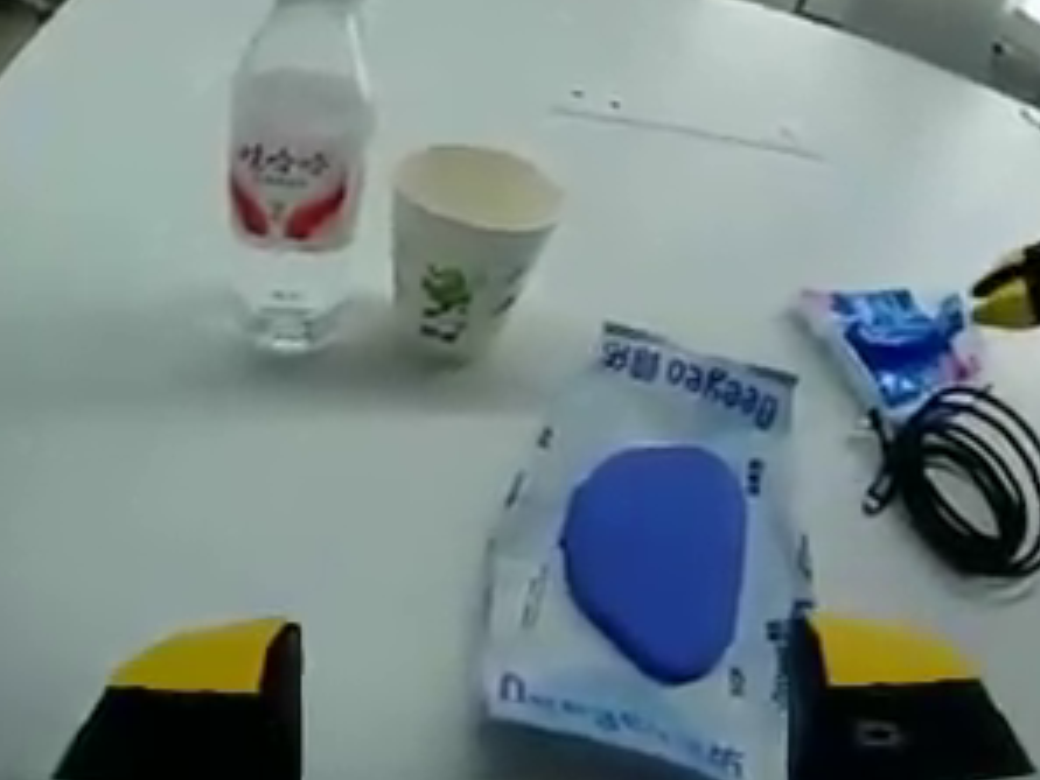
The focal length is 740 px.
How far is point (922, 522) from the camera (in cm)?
32.2
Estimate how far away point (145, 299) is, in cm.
31.0
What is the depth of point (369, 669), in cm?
21.7
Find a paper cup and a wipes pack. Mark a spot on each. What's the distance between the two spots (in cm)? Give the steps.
Paper cup: pixel (460, 260), depth ≈ 29.5 cm
Wipes pack: pixel (646, 557), depth ≈ 26.6 cm
Offset in the image plane ≈ 13.4 cm
Depth offset = 29.5 - 26.6 = 2.9 cm
Total distance = sqrt(offset in the image plane^2 + depth offset^2) = sqrt(13.4^2 + 2.9^2) = 13.7 cm
